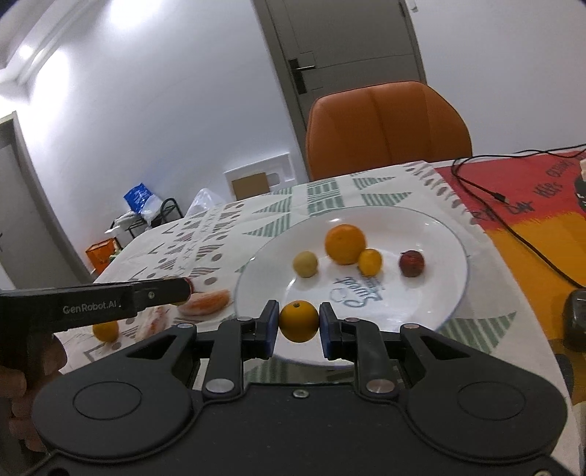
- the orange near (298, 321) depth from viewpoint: 11.9 cm
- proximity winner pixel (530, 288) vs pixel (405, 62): pixel (530, 288)
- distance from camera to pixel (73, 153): 167.4 cm
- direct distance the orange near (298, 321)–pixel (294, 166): 168.6 cm
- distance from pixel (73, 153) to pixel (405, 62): 265.8 cm
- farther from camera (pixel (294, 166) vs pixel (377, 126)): pixel (294, 166)
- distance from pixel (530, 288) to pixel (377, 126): 64.5 cm
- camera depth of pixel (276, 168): 170.7 cm
